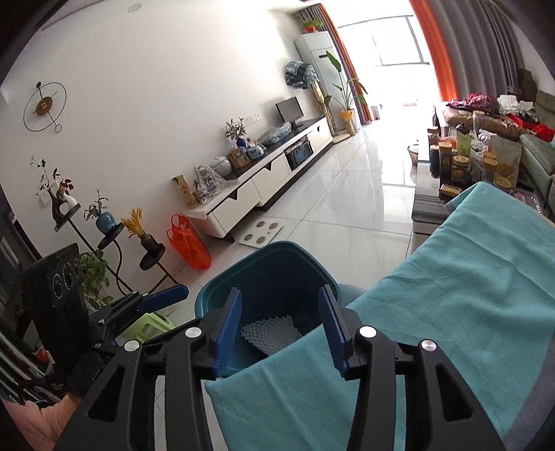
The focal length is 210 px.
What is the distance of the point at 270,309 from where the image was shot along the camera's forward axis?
41.1 centimetres

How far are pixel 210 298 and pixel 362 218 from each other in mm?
1238

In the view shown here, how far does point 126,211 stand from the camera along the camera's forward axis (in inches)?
49.57

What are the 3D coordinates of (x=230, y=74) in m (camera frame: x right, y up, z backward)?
(-0.499, 1.671, -1.629)

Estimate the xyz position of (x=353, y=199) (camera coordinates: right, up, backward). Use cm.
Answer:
(56.4, 31.1, -154.0)

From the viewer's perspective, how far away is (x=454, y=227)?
0.180m

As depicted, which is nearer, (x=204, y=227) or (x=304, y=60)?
(x=204, y=227)

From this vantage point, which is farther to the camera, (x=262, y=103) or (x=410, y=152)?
(x=262, y=103)

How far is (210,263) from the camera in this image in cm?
157.1

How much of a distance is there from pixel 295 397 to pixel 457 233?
22.5cm

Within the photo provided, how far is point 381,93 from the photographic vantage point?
2722 millimetres

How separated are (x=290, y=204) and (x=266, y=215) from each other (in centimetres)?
22.8

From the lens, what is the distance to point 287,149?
192.5cm

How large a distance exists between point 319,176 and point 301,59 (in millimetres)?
2068

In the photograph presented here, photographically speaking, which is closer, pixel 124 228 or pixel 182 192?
pixel 124 228

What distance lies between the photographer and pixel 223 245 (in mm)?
1697

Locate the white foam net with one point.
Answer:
(269, 331)

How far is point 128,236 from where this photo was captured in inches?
50.16
